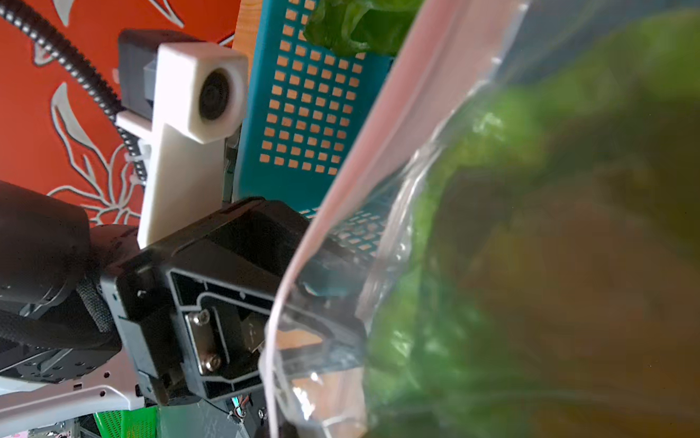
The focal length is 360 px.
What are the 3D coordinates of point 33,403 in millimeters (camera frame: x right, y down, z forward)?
(-322, 176, 295)

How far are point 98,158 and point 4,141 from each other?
0.127 meters

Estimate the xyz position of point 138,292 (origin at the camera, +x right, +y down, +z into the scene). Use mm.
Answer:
(-90, 29, 135)

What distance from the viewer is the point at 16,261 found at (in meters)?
0.135

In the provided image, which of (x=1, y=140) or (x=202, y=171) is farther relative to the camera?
(x=1, y=140)

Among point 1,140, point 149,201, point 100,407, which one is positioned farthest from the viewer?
point 1,140

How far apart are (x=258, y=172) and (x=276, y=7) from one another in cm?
12.0

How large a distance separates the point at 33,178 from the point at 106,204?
0.115 meters

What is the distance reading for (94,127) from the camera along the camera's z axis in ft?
1.683

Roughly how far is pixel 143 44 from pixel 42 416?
0.385 m

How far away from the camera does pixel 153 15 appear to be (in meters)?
0.513

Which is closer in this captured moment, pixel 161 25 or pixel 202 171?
pixel 202 171

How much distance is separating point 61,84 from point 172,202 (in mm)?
507

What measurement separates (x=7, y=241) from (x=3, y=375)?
181 millimetres

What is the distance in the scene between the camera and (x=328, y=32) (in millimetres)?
276

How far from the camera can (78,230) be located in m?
0.160

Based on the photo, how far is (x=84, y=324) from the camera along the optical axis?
167mm

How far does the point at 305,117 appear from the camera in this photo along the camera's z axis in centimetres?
32.0

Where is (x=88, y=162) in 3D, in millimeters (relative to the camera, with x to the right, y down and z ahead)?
(-437, -89, 524)

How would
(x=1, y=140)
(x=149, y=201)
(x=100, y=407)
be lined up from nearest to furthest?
1. (x=149, y=201)
2. (x=100, y=407)
3. (x=1, y=140)

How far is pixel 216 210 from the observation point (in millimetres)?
171

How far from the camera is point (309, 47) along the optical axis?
304 millimetres

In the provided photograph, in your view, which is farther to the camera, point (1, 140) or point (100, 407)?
point (1, 140)
